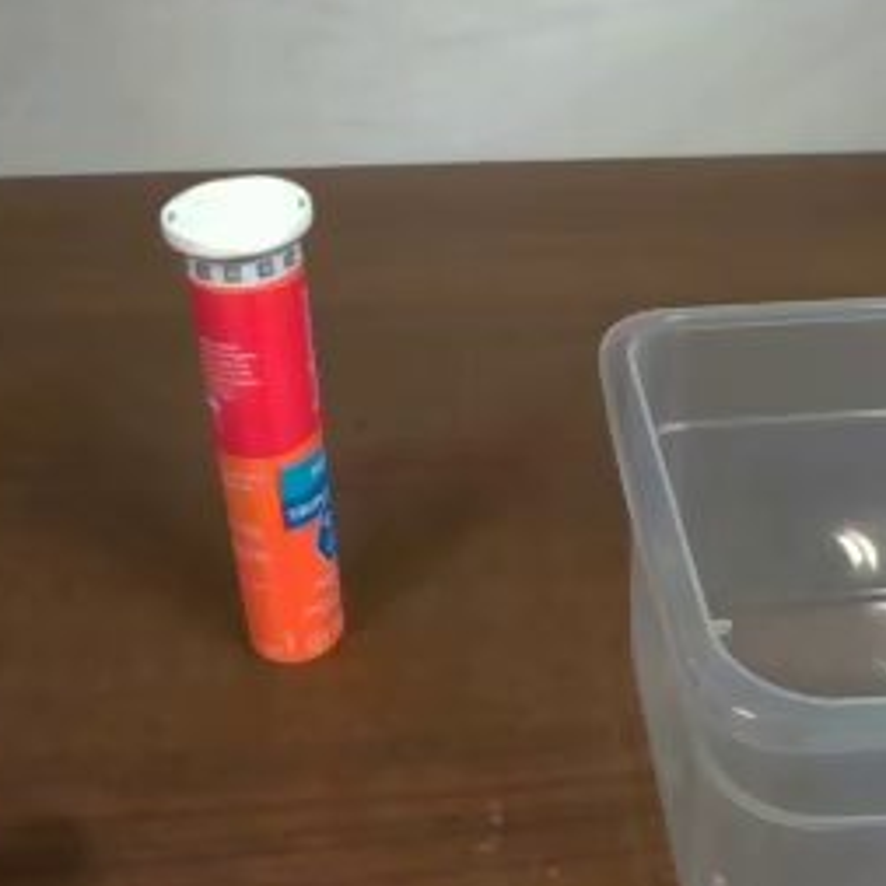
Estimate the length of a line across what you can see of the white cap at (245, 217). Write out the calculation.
Real span ≈ 3.4 cm
Opposite edges: (162, 217), (309, 217)
Span in the image = 309 - 162 = 147 px
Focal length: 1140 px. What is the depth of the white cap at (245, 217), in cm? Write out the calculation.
Depth = focal length * real span / span in the image = 1140 * 3.4 / 147 = 26.4 cm
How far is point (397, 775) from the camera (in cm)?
29.3
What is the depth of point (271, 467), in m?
0.291
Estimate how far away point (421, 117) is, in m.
0.623
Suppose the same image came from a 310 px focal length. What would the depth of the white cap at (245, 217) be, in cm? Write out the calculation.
Depth = focal length * real span / span in the image = 310 * 3.4 / 147 = 7.2 cm
